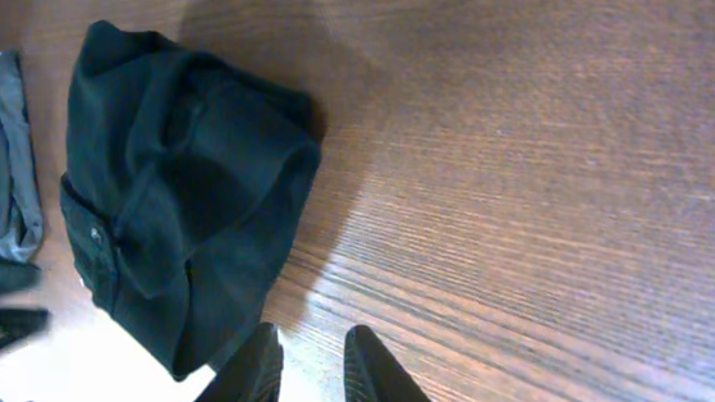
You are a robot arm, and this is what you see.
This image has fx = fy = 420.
[request] find the forward offset of the black garment at (188,182) from the fingertips along the tool axis
I need it in cm. Tell me briefly.
[reply] 15.2 centimeters or so.
[request] Gripper pointing at the black garment at (188,182) with under 4 centimeters of offset from its axis? Write 1 for yes and 0 for no.
[reply] 0
